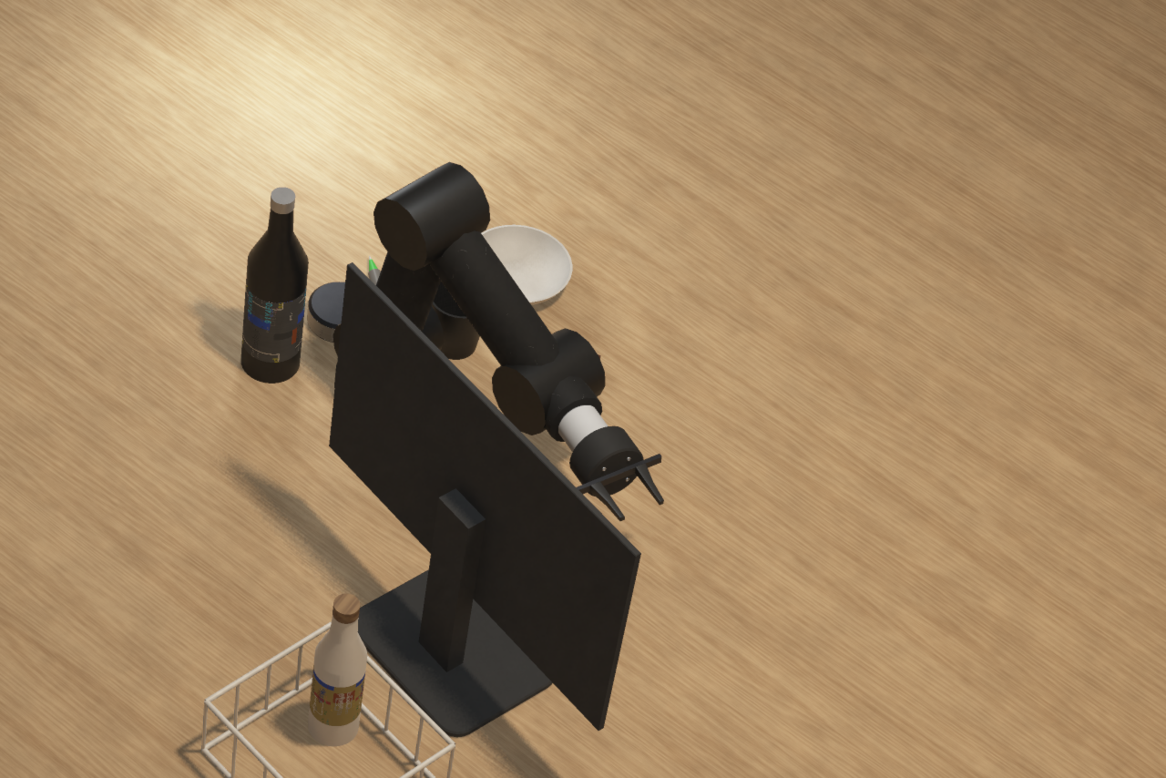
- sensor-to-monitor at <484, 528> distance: 370 cm
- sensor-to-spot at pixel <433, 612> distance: 384 cm
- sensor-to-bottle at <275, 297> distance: 404 cm
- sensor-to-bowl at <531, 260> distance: 436 cm
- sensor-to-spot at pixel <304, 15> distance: 464 cm
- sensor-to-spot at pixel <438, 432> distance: 369 cm
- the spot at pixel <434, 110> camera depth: 454 cm
